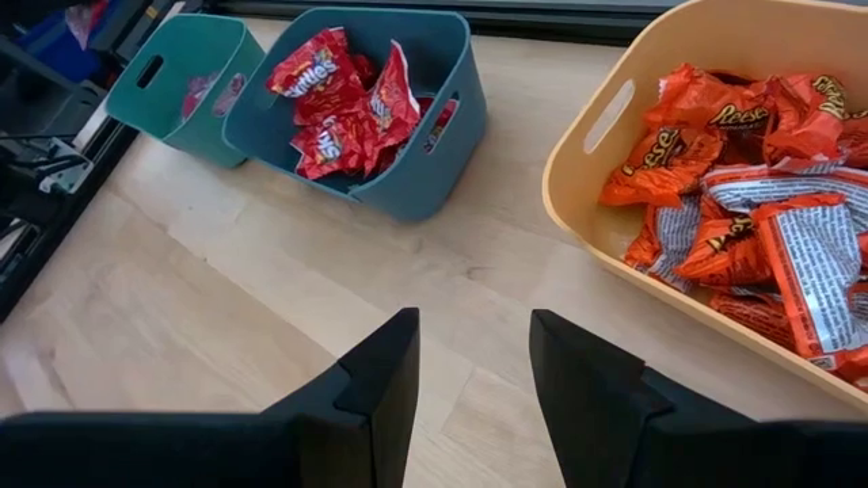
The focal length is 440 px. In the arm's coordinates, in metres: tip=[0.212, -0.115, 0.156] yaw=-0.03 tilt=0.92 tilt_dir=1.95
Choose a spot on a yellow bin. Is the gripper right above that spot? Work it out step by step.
Yellow bin: pixel (757, 38)
Spot straight below the gripper: (595, 398)
Error right in the picture ≈ 0.112 m
Error up in the picture ≈ 0.155 m
Picture right, in the arm's axes = (cos(yaw), sin(yaw)) = (cos(-0.03), sin(-0.03)) = (1.000, -0.030)
Picture up, in the arm's axes = (-sin(yaw), cos(yaw)) = (0.030, 1.000)
Move = error right × picture right + error up × picture up = 0.112 × (1.000, -0.030) + 0.155 × (0.030, 1.000) = (0.117, 0.152) m
New position = tip + move = (0.212, -0.115) + (0.117, 0.152) = (0.329, 0.037) m
Distance to move = √(0.117² + 0.152²) = 0.192 m
Lined up (within 0.02 m)? 0.192 ≥ 0.02, so no
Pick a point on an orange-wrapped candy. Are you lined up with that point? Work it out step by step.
Orange-wrapped candy: pixel (673, 156)
Spot straight below the gripper: (595, 398)
Error right in the picture ≈ 0.065 m
Error up in the picture ≈ 0.119 m
Picture right, in the arm's axes = (cos(yaw), sin(yaw)) = (cos(-0.03), sin(-0.03)) = (1.000, -0.030)
Picture up, in the arm's axes = (-sin(yaw), cos(yaw)) = (0.030, 1.000)
Move = error right × picture right + error up × picture up = 0.065 × (1.000, -0.030) + 0.119 × (0.030, 1.000) = (0.069, 0.117) m
New position = tip + move = (0.212, -0.115) + (0.069, 0.117) = (0.281, 0.002) m
Distance to move = √(0.069² + 0.117²) = 0.136 m
Lined up (within 0.02 m)? 0.136 ≥ 0.02, so no
